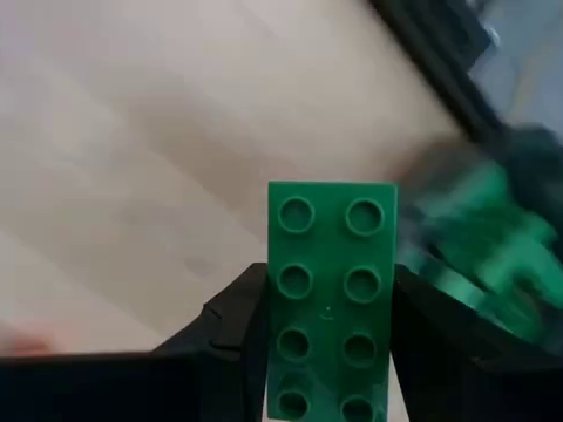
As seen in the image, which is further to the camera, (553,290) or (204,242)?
(553,290)

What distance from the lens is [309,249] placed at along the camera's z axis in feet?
0.288

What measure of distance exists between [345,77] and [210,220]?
0.417 feet

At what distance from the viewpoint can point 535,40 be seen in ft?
0.886

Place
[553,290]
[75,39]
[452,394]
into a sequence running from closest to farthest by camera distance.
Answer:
[452,394] < [75,39] < [553,290]

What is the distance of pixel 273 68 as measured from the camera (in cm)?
23.4

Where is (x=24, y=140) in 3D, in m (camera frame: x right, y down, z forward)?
(-0.141, -0.039, 0.213)

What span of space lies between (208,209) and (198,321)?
17.8cm

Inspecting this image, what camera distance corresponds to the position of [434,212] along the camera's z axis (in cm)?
23.5

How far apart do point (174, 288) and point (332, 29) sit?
19.4cm

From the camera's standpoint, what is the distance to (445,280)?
0.263 metres

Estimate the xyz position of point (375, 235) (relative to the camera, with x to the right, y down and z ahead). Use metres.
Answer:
(0.022, 0.006, 0.086)

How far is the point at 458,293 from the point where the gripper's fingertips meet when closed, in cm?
19.3

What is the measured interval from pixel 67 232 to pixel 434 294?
21.7 cm

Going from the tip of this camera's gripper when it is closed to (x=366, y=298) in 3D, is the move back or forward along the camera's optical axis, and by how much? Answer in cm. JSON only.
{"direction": "back", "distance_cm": 2.1}

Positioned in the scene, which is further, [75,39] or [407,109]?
[407,109]

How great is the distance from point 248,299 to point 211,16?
195 millimetres

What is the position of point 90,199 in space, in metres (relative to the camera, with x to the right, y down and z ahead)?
(-0.112, -0.006, 0.227)

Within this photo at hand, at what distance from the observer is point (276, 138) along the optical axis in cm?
24.4

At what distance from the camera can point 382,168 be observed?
0.265 metres

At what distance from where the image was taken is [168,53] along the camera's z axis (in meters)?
0.220

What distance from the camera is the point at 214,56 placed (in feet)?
0.739

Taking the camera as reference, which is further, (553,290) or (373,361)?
(553,290)

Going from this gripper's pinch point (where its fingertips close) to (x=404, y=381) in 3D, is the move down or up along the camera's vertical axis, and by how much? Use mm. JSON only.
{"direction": "down", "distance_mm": 19}

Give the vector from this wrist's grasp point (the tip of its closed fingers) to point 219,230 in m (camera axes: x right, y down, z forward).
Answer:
(-0.055, -0.007, 0.140)

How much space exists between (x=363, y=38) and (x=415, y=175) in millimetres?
98

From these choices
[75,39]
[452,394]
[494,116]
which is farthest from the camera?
[494,116]
